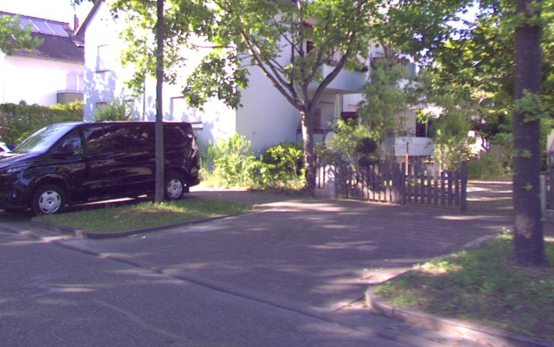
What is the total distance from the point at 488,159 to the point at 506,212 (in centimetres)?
1055

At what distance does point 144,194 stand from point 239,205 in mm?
2323

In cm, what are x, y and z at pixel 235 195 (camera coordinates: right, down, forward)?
(-107, 53, 1384)

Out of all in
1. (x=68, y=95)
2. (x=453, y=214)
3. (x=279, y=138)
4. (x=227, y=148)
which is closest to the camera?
(x=453, y=214)

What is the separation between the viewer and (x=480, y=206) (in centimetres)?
1147

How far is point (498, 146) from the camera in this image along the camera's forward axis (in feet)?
79.3

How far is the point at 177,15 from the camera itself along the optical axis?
11422 millimetres

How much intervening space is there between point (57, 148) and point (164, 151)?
2.17 m

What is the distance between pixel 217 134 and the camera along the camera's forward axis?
19.7 metres

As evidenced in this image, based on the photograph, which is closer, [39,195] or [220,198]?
[39,195]

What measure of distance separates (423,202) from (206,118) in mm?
11038

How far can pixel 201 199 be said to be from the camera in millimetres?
12721

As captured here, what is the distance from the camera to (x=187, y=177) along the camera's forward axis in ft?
43.3

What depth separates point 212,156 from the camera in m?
18.6

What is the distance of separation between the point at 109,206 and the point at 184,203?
1.60 metres

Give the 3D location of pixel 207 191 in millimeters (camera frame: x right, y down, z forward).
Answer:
(-1948, 481, 14819)

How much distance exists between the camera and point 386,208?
1122cm

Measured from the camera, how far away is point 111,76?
80.9ft

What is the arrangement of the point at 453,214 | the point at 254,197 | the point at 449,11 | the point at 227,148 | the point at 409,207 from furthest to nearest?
the point at 227,148 → the point at 254,197 → the point at 449,11 → the point at 409,207 → the point at 453,214

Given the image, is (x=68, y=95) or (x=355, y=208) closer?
(x=355, y=208)

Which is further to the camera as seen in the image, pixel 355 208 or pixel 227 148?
pixel 227 148

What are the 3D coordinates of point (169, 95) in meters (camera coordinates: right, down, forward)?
(-4.43, -3.12, 21.57)

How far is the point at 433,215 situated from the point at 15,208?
8044mm
